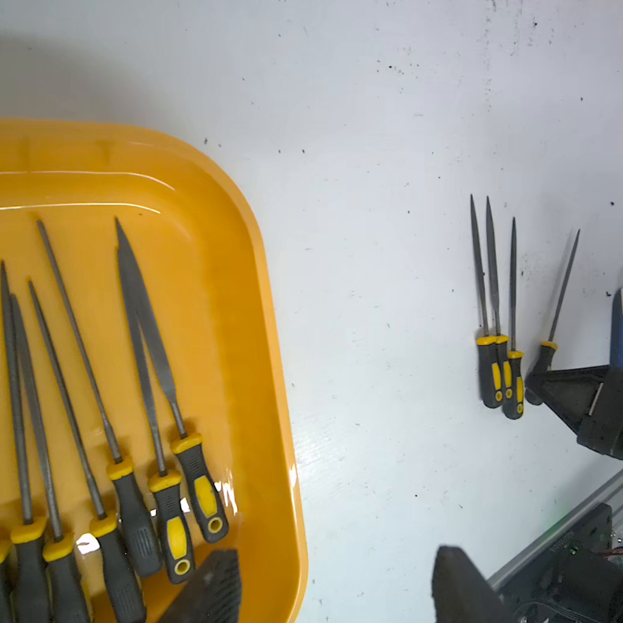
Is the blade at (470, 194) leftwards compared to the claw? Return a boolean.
False
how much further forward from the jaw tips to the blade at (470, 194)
29.9 centimetres from the fingertips.
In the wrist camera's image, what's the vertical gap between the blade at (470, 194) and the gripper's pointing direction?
Jog 3.3 centimetres up.
